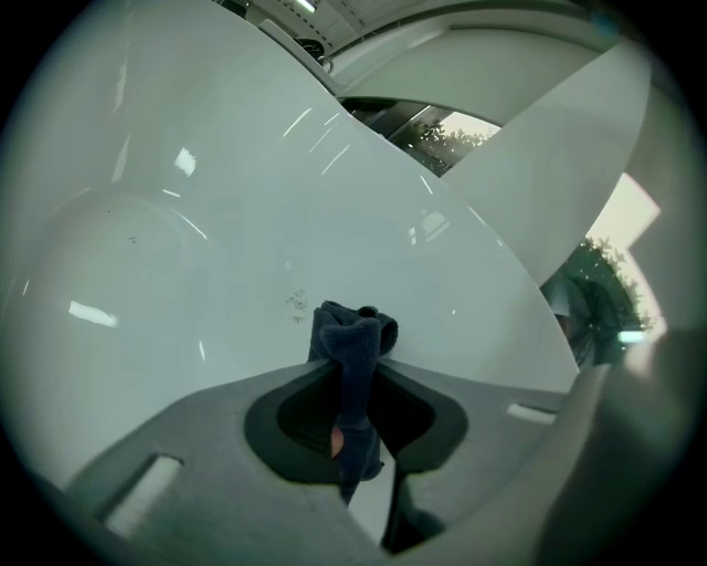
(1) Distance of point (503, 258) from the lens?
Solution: approximately 144 millimetres
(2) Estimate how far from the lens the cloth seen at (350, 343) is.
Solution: approximately 90 millimetres
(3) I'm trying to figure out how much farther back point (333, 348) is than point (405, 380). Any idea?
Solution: approximately 20 millimetres
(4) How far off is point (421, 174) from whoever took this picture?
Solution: approximately 179 millimetres
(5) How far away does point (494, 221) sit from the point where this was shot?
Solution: approximately 155 millimetres
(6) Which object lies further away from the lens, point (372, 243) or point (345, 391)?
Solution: point (372, 243)
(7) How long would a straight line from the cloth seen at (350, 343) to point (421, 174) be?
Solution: approximately 208 millimetres
